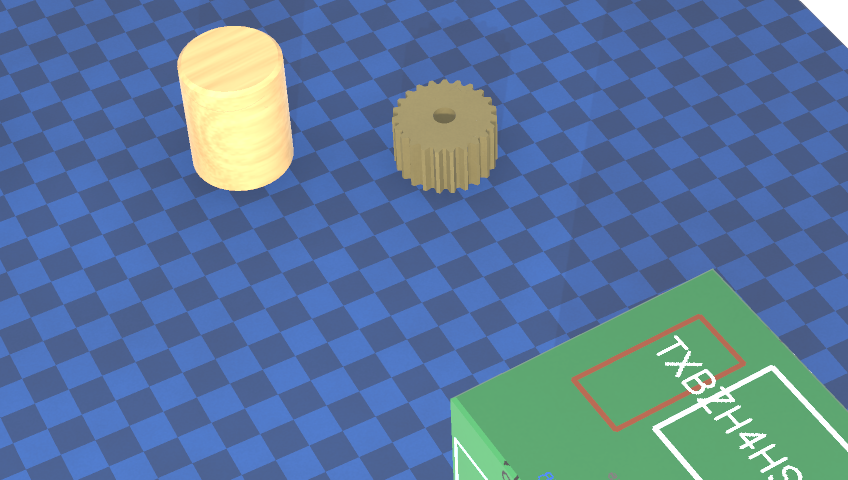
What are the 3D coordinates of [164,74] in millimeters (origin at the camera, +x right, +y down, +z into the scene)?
(-95, -61, 759)

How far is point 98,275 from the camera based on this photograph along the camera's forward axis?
0.693m

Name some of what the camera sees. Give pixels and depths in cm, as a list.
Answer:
- cylinder [236,107]: 68.6 cm

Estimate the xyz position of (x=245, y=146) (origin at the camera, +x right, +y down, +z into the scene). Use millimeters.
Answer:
(-60, -32, 700)

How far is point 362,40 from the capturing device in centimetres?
76.8

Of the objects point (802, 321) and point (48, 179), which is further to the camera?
point (48, 179)

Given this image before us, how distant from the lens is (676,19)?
0.770 meters

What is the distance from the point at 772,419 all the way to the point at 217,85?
0.342m

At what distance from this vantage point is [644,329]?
397 millimetres

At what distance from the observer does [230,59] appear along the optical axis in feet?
2.275

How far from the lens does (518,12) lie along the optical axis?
0.775 m

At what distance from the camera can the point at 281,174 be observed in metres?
0.719

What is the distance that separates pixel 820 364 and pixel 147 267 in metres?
0.224

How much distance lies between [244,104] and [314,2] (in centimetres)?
10.8

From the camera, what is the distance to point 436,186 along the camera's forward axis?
2.333 feet

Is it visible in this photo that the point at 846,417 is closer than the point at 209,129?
Yes

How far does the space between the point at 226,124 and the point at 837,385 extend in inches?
8.54

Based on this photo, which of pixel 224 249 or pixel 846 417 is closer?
pixel 846 417
